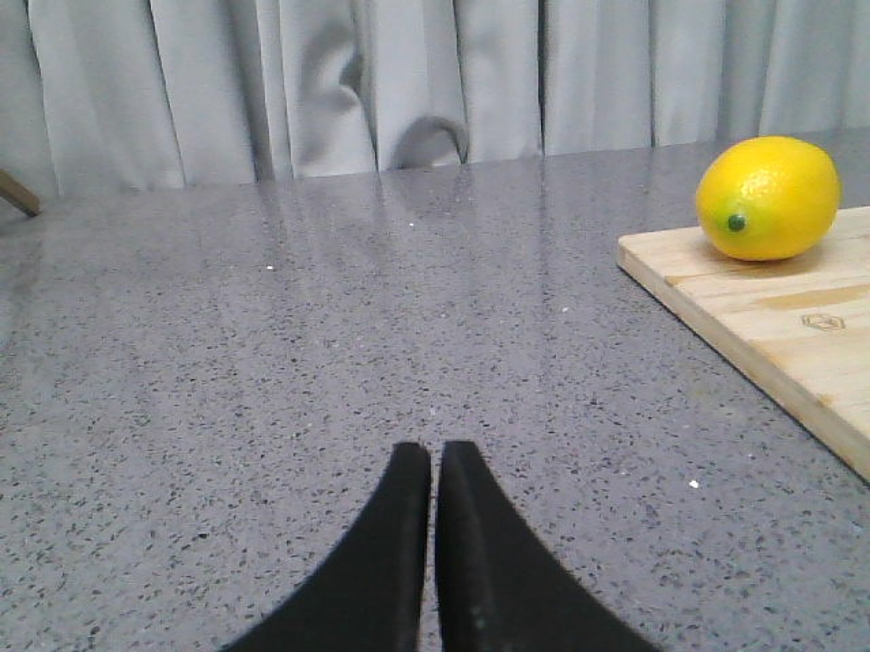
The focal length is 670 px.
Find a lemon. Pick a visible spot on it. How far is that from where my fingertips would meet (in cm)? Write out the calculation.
Where the fingertips would meet: at (433, 488), depth ~ 11.6 cm
Lemon: at (768, 197), depth ~ 32.4 cm
Forward = object depth - fingertip depth = 32.4 - 11.6 = 20.8 cm
Right of the fingertips ~ 16.0 cm
Down from the fingertips ~ -8.1 cm
Total distance = sqrt(forward**2 + right**2 + down**2) = sqrt(20.8**2 + 16.0**2 + (-8.1)**2) = 27.5 cm
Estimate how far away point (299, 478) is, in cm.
25.0
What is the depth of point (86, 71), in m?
0.65
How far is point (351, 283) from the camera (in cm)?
43.2
